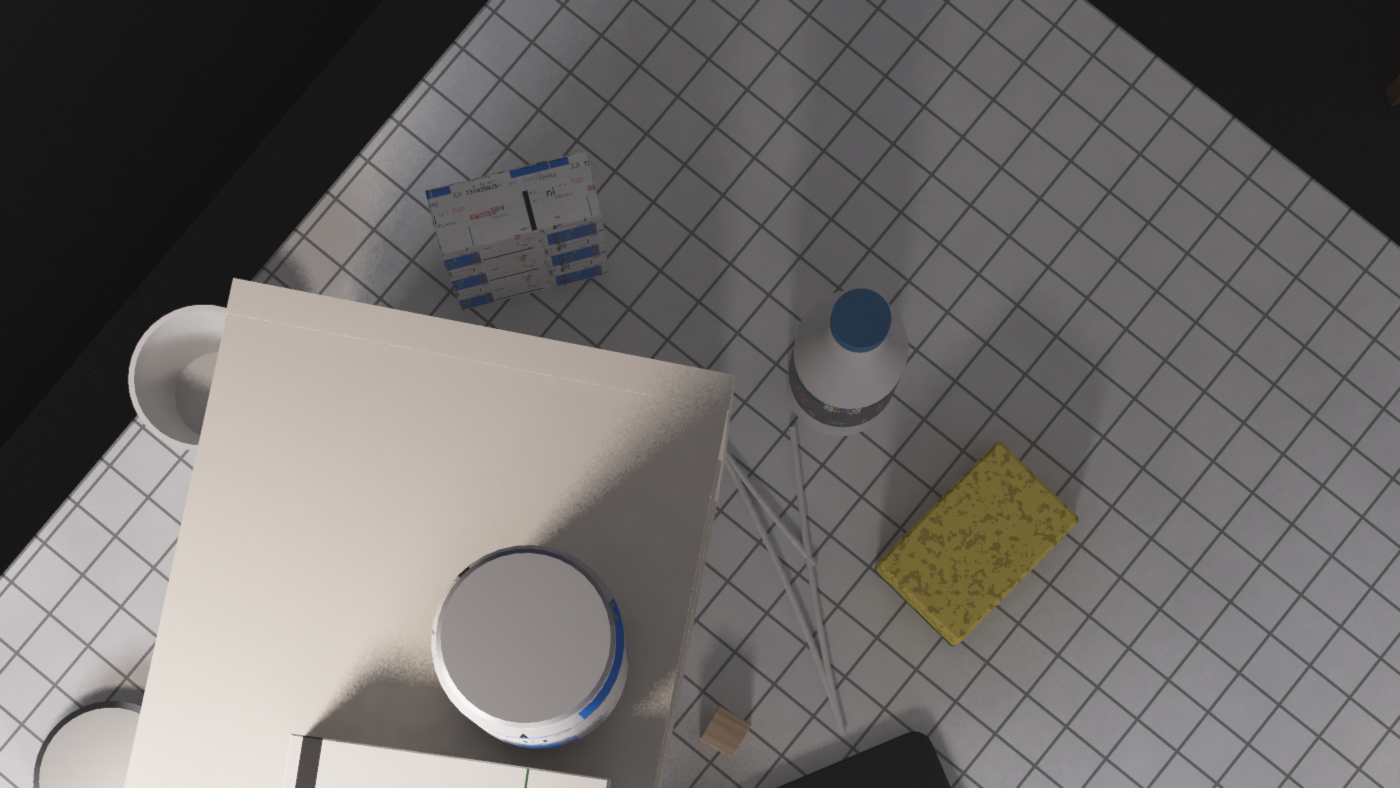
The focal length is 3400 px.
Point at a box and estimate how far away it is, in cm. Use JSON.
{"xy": [520, 230], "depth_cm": 175.6}
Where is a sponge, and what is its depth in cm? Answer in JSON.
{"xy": [976, 544], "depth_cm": 187.4}
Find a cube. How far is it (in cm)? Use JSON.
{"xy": [725, 732], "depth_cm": 187.4}
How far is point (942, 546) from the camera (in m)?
1.874
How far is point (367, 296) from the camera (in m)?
1.928
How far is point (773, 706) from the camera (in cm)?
189.7
